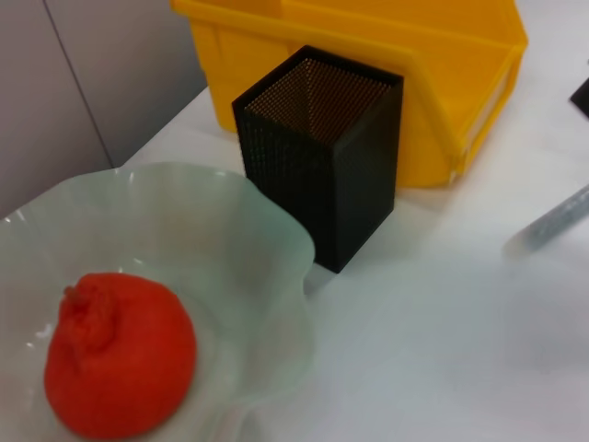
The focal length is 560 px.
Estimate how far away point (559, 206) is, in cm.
37.4
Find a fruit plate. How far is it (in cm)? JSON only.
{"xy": [236, 235], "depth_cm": 35.1}
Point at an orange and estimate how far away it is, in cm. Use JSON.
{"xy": [121, 368], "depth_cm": 27.3}
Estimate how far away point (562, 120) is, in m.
0.449
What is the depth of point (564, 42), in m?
0.524
